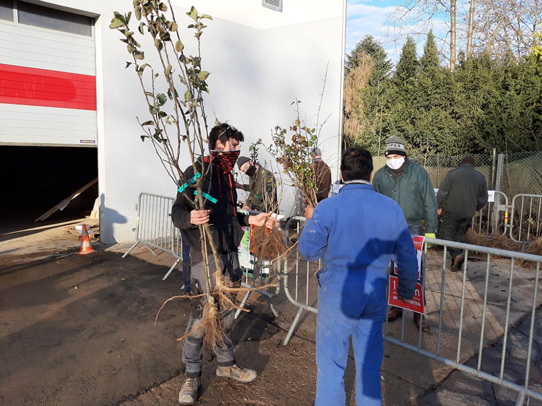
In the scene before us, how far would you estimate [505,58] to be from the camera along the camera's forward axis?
1338cm

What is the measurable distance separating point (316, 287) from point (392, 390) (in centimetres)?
239

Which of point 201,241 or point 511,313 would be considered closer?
point 201,241

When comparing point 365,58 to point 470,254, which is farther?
point 365,58

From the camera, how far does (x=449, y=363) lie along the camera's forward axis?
10.2ft

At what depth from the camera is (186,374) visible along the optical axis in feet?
10.2

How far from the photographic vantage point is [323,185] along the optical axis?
757 centimetres

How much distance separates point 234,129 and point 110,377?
2.31m

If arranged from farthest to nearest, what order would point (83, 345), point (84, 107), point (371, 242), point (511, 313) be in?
point (84, 107)
point (511, 313)
point (83, 345)
point (371, 242)

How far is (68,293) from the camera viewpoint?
524cm

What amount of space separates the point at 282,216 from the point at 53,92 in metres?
5.63

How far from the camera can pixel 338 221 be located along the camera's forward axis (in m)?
2.47

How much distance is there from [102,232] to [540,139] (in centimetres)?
1168

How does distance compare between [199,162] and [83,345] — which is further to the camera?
[83,345]

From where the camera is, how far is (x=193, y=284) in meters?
3.17

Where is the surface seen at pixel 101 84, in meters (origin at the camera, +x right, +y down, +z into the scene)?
(-3.22, -2.25, 7.61)

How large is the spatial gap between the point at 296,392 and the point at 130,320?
219 centimetres

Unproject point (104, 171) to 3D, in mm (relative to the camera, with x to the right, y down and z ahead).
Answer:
(-3218, -618, 7719)

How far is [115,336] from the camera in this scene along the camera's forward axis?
4.08m

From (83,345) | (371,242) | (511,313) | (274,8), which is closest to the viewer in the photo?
(371,242)

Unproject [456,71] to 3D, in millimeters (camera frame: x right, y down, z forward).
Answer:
(6805, -4822, 14695)

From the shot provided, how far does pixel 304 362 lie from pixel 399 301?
1.03 metres

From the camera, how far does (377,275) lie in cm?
248
